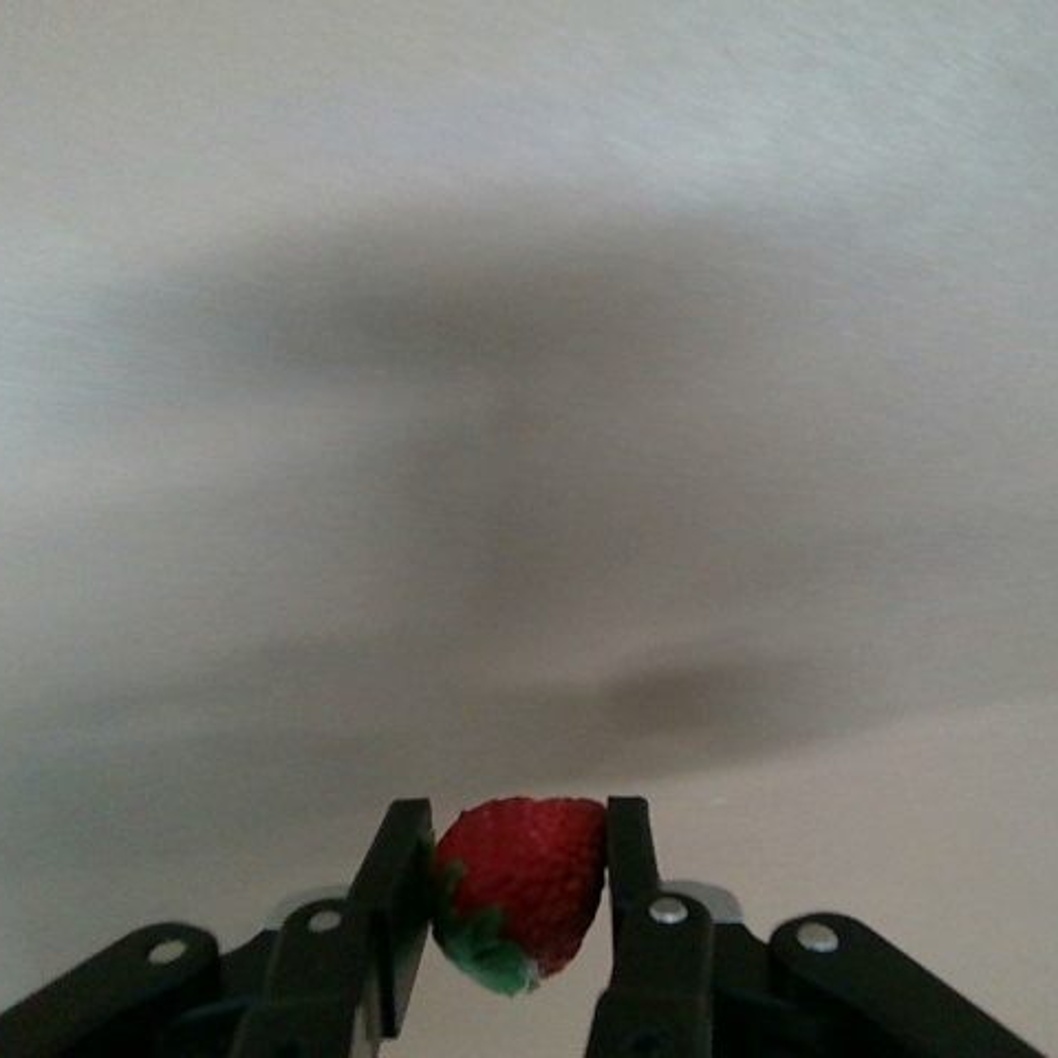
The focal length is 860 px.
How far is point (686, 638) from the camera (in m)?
0.199
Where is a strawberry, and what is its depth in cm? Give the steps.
Position in the image: (516, 869)
Edges: (519, 799), (519, 992)
Size in pixels = 992 - 799 = 193 px
True size: about 3.0 cm
Distance = focal length * true size / size in pixels = 860 * 3.0 / 193 = 13.4 cm
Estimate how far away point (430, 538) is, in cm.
19.5
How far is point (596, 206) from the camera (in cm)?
16.8
